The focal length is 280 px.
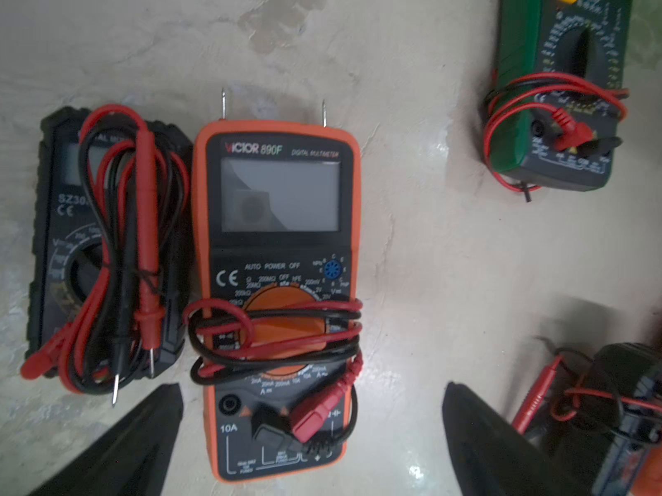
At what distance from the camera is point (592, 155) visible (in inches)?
7.22

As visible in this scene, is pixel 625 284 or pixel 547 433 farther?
pixel 625 284

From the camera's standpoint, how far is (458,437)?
0.090 m

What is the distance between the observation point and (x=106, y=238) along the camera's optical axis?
0.111 m

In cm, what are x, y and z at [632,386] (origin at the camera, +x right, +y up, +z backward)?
(18.6, -8.0, -18.4)

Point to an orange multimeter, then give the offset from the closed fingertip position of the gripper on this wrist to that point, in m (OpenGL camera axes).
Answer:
(277,296), offset (-0.020, 0.027, -0.033)

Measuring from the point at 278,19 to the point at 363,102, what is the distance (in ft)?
0.221

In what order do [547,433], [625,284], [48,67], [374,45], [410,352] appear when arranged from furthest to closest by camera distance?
[625,284]
[547,433]
[410,352]
[374,45]
[48,67]

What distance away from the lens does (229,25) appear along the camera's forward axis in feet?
0.506

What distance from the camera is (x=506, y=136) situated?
0.178 m

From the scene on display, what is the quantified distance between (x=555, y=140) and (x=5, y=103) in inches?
11.98

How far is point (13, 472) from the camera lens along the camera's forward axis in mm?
143

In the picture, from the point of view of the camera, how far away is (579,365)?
0.238 metres

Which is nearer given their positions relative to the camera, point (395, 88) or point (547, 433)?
point (395, 88)

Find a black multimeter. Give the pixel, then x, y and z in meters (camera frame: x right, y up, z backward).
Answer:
(79, 223), at (-0.115, 0.010, -0.121)

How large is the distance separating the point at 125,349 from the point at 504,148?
0.756 ft

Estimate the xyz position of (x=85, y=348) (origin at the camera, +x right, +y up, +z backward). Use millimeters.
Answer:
(-99, -38, -107)

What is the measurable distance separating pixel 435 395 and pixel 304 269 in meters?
0.147

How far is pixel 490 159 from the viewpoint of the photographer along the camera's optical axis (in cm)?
19.0
